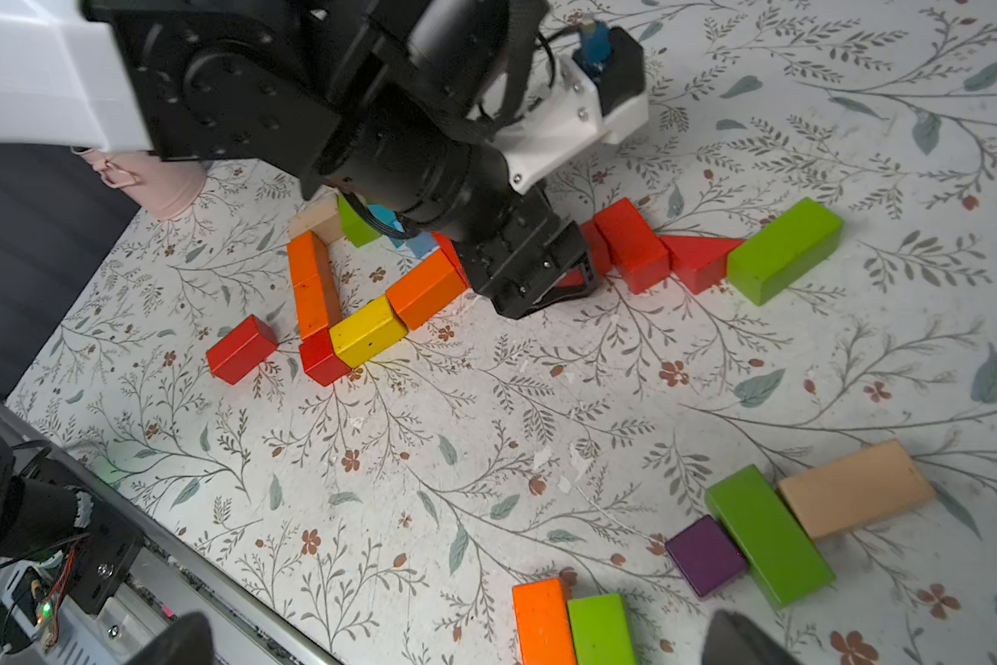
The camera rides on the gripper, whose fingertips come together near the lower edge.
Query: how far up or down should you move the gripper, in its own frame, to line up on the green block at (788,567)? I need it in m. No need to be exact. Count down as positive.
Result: 0.12
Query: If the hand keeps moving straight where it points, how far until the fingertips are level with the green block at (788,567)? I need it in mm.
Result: 123
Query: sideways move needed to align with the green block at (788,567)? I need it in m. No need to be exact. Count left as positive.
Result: -0.16
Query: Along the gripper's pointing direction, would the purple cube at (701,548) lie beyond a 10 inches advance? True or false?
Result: False
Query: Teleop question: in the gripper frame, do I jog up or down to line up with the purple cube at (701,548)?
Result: down
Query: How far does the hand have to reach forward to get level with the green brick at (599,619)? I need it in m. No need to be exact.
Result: 0.13
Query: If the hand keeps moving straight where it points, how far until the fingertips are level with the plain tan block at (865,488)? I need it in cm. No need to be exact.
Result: 14
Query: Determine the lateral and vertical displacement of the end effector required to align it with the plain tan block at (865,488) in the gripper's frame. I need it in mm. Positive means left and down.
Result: -199, 86
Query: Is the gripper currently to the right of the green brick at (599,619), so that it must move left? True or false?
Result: False
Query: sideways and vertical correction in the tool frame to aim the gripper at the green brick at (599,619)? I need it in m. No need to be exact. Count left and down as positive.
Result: -0.07, 0.16
